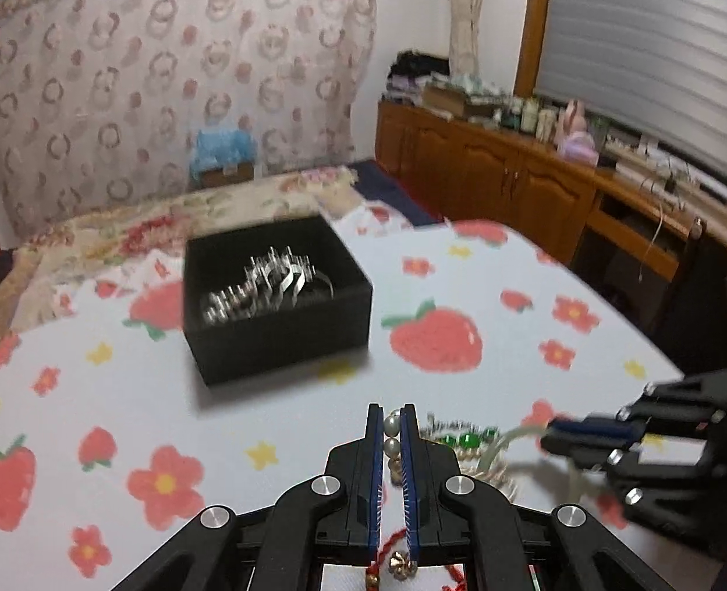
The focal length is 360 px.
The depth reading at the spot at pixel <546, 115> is 1.4 m.
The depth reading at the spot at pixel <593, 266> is 1.3 m.
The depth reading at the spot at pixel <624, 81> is 1.1 m.
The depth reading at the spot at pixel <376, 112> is 2.1 m.
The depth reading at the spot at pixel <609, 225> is 1.0 m.
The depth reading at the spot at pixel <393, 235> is 0.4 m.
